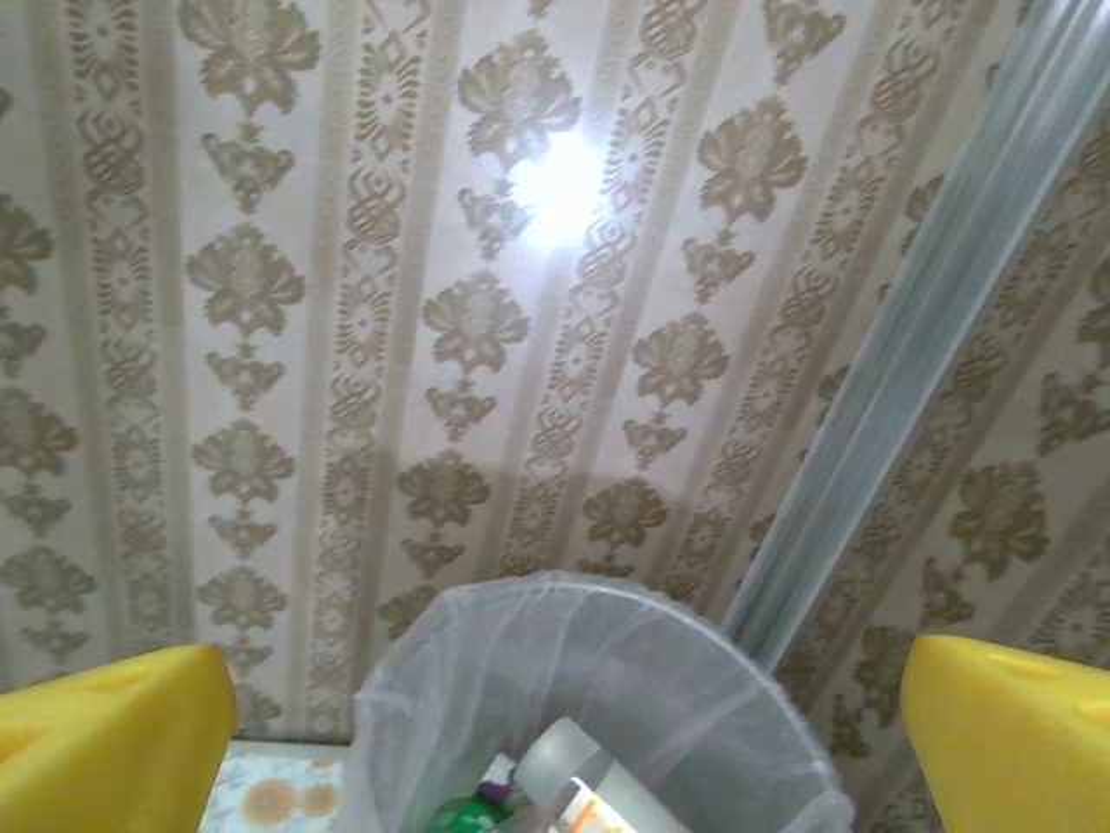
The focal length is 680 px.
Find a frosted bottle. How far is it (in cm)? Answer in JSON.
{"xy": [599, 764], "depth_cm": 46.2}
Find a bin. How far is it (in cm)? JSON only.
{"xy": [599, 608], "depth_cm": 47.1}
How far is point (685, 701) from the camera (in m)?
0.475
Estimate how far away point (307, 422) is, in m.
0.463
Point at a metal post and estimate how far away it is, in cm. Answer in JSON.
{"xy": [902, 365], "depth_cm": 44.8}
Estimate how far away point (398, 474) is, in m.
0.492
